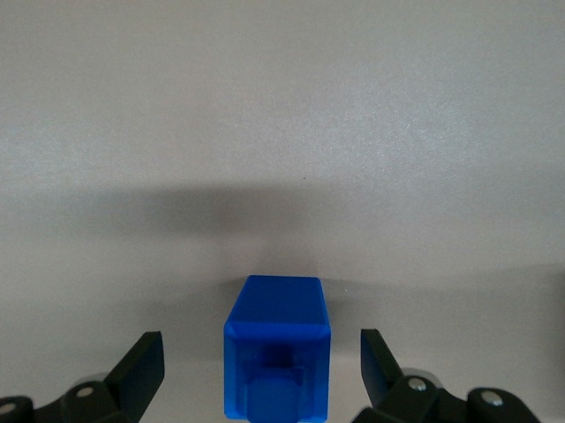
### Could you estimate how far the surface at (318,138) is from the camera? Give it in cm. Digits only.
20.1

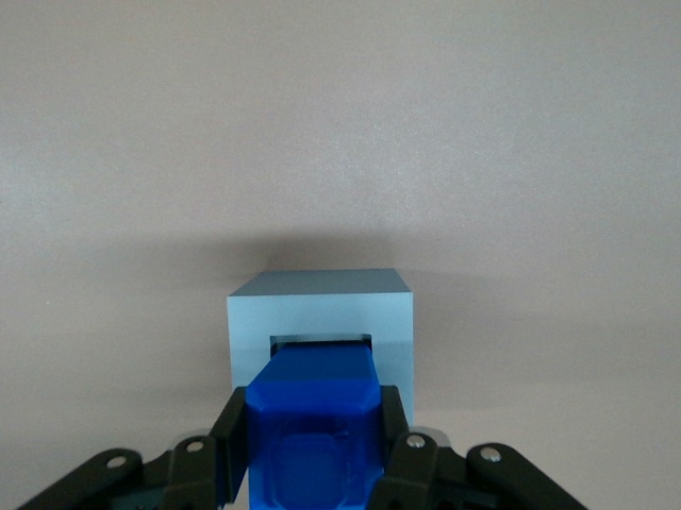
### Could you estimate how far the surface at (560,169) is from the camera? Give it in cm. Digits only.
26.8

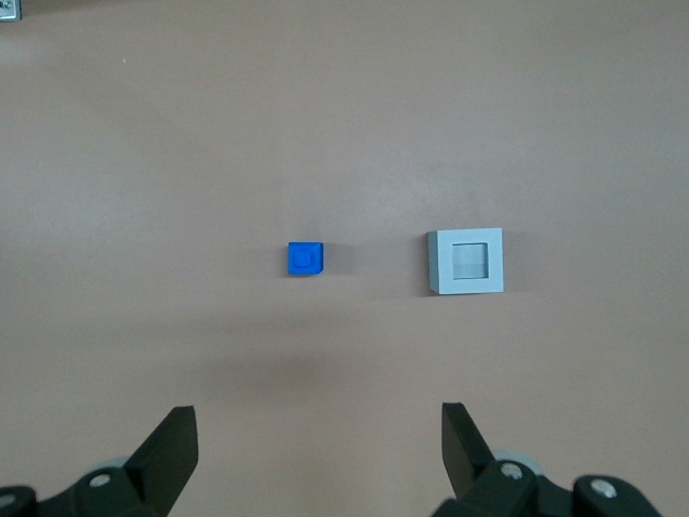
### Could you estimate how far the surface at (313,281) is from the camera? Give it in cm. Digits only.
66.7

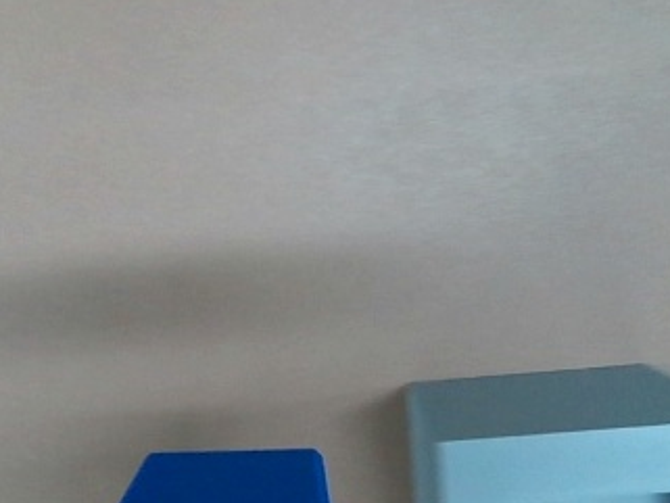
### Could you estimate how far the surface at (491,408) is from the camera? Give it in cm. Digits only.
26.5

